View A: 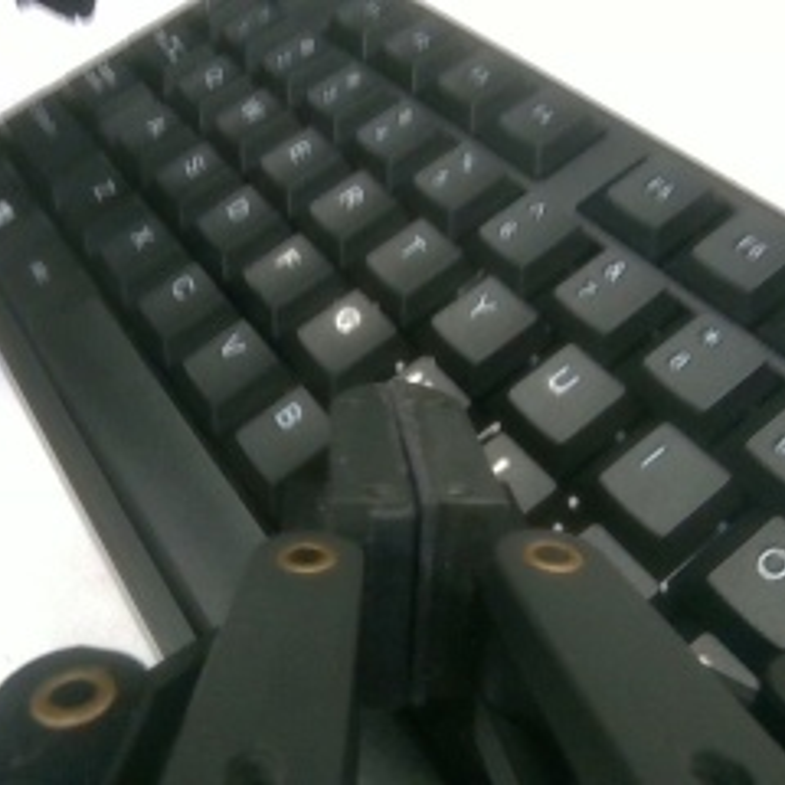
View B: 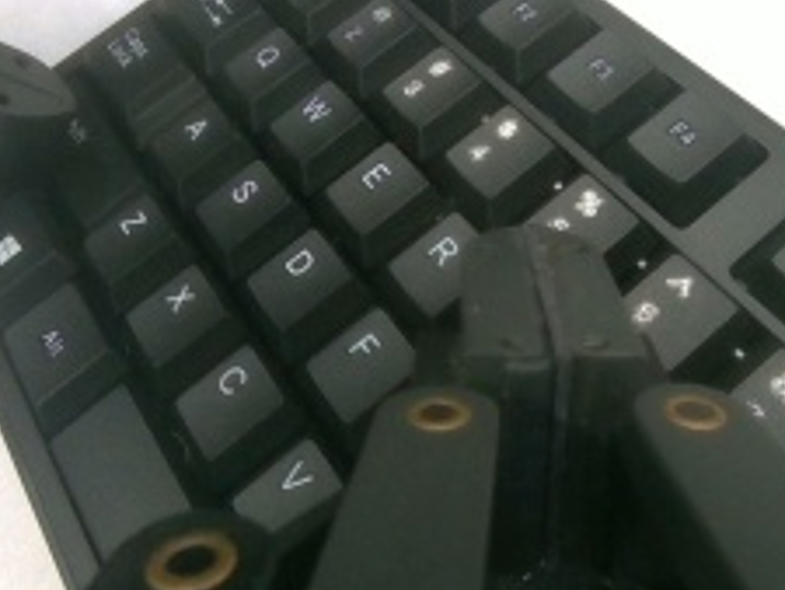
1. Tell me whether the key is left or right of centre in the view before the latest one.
Right.
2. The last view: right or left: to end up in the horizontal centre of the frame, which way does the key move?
Right.
